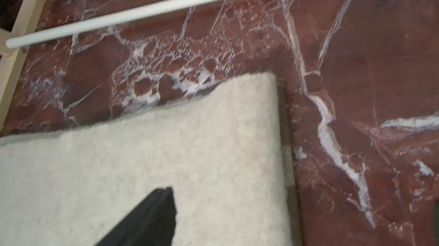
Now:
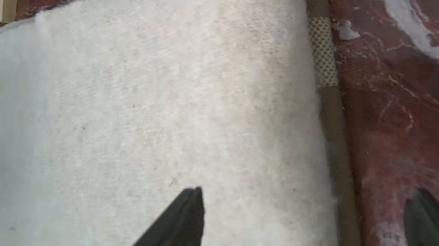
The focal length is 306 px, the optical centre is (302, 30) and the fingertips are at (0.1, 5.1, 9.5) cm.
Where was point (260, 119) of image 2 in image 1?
[256, 204]
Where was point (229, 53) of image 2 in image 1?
[240, 166]
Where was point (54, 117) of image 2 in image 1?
[67, 219]
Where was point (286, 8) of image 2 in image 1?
[272, 141]
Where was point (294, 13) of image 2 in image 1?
[276, 144]
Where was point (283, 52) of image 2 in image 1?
[270, 165]
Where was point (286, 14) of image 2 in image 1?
[272, 144]
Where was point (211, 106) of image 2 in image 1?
[224, 198]
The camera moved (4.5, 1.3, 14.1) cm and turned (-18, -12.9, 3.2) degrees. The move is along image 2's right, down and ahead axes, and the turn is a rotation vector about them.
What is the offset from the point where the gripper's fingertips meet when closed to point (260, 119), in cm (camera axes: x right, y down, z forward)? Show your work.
In image 1: (256, 204)
Lens distortion: small
Corrected for the turn = (256, 204) rotated by (18, 12.9, -3.2) degrees = (333, 92)
Parallax in x = 333 - 260 = 73 px
Pixels from centre = 333 - 302 = 31 px
Depth = (focal length · move right - pixels from centre · move ahead) / parallax = (306 · 4.5 - 31 · 14.1) / 73 = (1377 - 437.1) / 73 = 939.9 / 73 = 12.9 cm
Right of the camera ≈ -1.8 cm
Down from the camera ≈ 3.5 cm
Offset = (right, down, depth) - fingertips = (-1.8, 3.5, 12.9) - (0.1, 5.1, 9.5) = (-1.9, -1.6, 3.4) cm
Between the fingers? no
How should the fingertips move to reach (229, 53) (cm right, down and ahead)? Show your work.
In image 1: (240, 166)
Lens distortion: small
Corrected for the turn = (240, 166) rotated by (18, 12.9, -3.2) degrees = (317, 61)
Parallax in x = 317 - 229 = 88 px
Pixels from centre = 317 - 302 = 15 px
Depth = (focal length · move right - pixels from centre · move ahead) / parallax = (306 · 4.5 - 15 · 14.1) / 88 = (1377 - 211.5) / 88 = 1165.5 / 88 = 13.2 cm
Right of the camera = (x - centre x) · depth / focal length = (229 - 302) · 13.2 / 306 = -3.1 cm
Down from the camera = (y - centre y) · depth / focal length = (53 - 30) · 13.2 / 306 = 1.0 cm
Offset = (right, down, depth) - fingertips = (-3.1, 1.0, 13.2) - (0.1, 5.1, 9.5) = (-3.2, -4.1, 3.7) cm
Between the fingers? no
